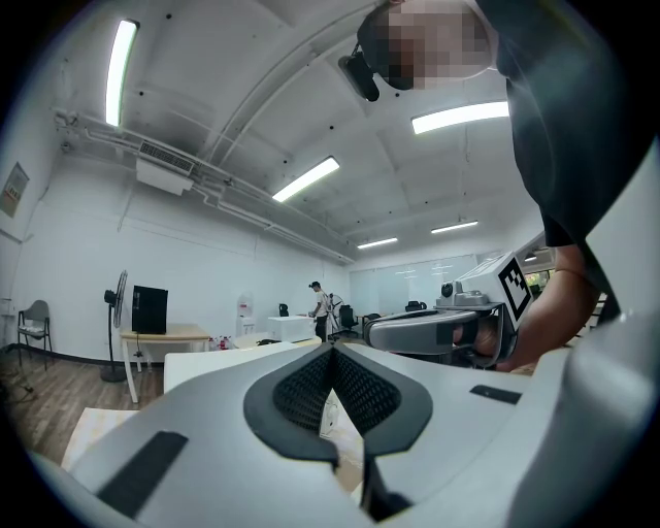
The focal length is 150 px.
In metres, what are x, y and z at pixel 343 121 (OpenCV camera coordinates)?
(0.183, -2.098, 1.779)

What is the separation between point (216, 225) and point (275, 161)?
164.5 cm

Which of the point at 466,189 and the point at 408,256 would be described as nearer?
the point at 466,189

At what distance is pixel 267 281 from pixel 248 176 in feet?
7.431

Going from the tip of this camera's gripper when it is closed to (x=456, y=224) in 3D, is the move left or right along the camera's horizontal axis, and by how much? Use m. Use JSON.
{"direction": "right", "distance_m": 3.161}

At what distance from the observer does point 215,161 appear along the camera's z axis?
6.831ft

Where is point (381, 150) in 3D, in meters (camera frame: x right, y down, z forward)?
(0.865, -2.017, 2.284)

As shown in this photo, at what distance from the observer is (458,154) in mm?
2102

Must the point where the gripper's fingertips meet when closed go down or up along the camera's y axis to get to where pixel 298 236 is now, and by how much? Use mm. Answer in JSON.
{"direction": "up", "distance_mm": 743}

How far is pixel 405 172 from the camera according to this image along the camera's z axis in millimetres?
2806

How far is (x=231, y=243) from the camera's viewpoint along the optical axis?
278.5 centimetres

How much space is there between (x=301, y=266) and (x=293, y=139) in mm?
3025

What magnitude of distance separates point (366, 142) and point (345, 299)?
4.953 meters

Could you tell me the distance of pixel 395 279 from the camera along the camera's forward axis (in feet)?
16.426

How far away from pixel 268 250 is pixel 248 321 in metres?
1.654

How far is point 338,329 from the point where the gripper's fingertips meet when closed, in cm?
568.9

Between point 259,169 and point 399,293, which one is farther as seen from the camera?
point 399,293

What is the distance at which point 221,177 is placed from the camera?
2.140 m

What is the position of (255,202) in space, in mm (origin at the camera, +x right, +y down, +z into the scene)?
(-1670, -1394, 3103)

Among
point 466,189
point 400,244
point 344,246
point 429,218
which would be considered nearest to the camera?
point 466,189

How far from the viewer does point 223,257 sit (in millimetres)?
2628

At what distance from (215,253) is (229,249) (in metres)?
0.302

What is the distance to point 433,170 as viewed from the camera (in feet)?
8.671

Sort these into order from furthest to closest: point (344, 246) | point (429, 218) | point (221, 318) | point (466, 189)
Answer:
point (344, 246) → point (429, 218) → point (466, 189) → point (221, 318)

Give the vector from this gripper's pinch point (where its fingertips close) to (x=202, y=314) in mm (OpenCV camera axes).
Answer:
(-2217, 776, 2070)

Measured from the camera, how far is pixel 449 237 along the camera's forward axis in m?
4.245
